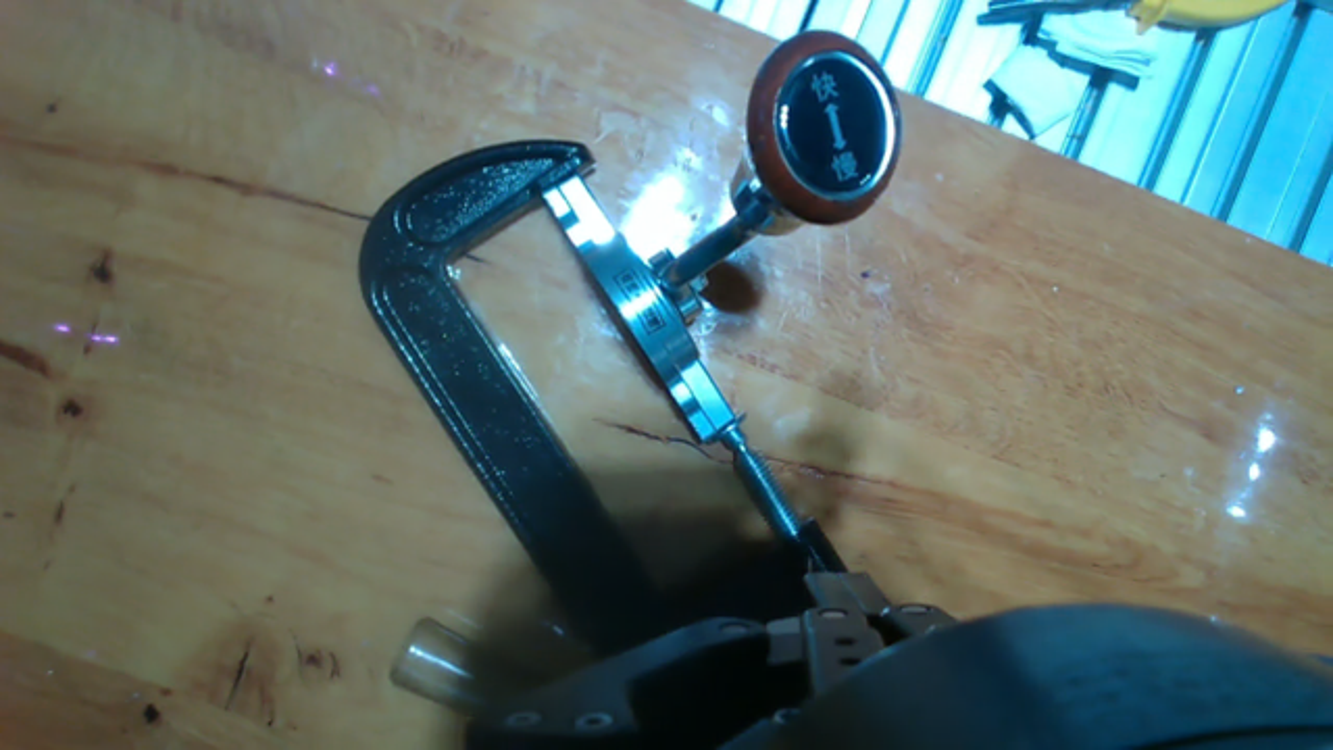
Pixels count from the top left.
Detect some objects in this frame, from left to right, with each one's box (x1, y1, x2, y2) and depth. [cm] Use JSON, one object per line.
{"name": "black metal C-clamp", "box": [360, 31, 900, 652], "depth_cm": 24.3}
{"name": "silver metal knob lever", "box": [544, 177, 841, 569], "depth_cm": 42.2}
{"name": "amber cylindrical handle", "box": [746, 31, 900, 225], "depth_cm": 24.3}
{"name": "white cloth", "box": [989, 46, 1085, 138], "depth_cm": 50.3}
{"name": "white cloth", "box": [1039, 10, 1160, 77], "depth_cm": 49.8}

